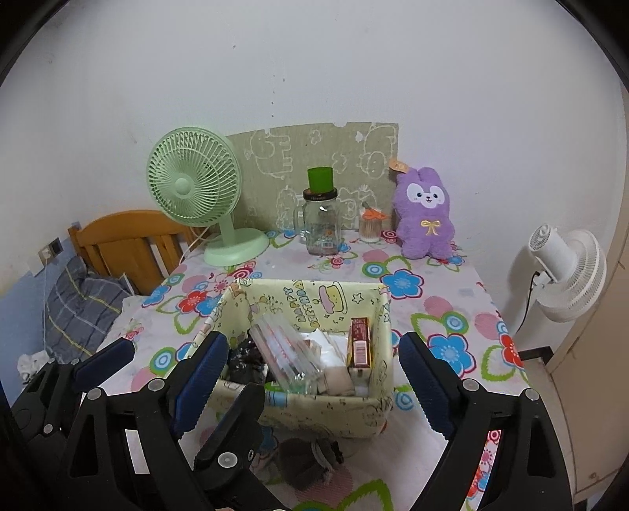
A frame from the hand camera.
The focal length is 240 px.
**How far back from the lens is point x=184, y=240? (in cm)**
73.3 cm

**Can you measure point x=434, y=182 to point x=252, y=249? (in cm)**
45.1 cm

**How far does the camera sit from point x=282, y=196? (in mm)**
617 mm

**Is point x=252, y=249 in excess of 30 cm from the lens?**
Yes

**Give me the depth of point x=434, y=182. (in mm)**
480 mm

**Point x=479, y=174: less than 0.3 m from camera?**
No

